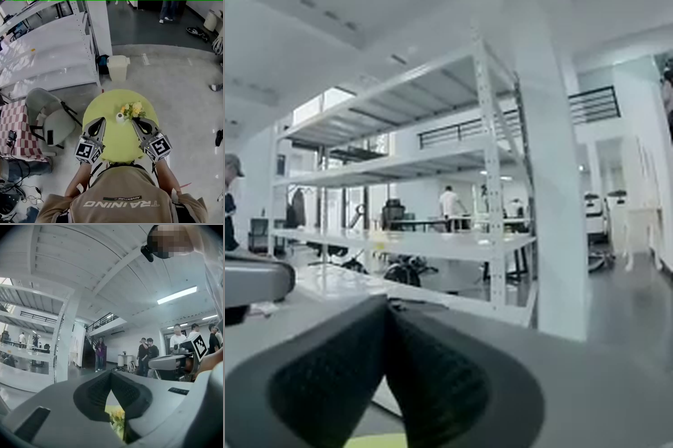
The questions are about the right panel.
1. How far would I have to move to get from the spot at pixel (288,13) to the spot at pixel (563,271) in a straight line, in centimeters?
262.8 cm
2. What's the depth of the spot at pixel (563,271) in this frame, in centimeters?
138.1 cm
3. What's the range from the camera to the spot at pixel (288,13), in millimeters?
1503 mm
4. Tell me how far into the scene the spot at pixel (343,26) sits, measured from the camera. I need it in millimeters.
1963 mm
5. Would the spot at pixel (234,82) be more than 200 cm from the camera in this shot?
Yep
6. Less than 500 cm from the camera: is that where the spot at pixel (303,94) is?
Yep
